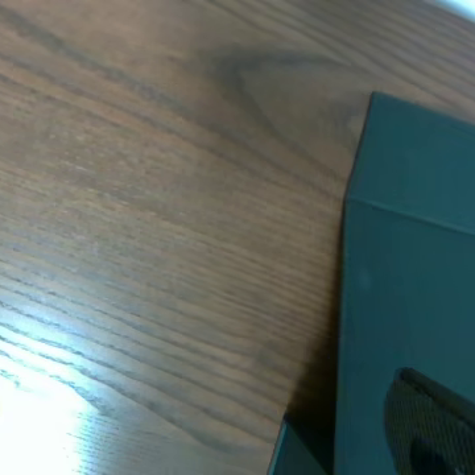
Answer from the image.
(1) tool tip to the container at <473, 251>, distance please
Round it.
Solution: roughly 30 cm
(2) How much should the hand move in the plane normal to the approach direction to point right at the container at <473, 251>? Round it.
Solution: right by 21 cm; down by 7 cm
